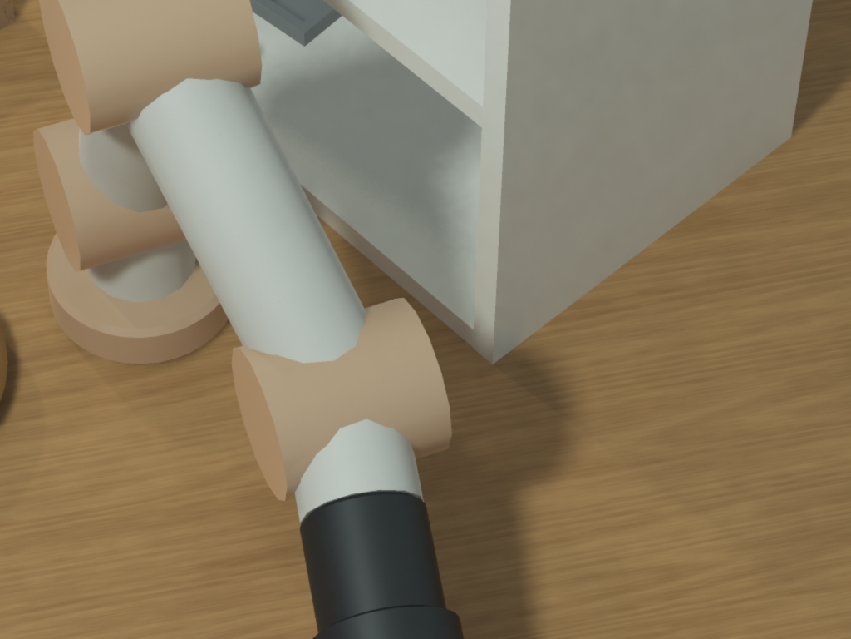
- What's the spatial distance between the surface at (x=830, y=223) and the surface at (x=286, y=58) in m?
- ~0.38 meters
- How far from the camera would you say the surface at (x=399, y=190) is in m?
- ~2.09 meters
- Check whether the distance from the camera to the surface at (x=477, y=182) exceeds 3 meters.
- no
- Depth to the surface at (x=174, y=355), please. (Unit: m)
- ~2.02 meters
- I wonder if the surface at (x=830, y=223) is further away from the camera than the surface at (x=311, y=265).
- yes
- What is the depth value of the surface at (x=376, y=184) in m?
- ~2.10 meters
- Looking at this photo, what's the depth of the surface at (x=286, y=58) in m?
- ~2.16 meters
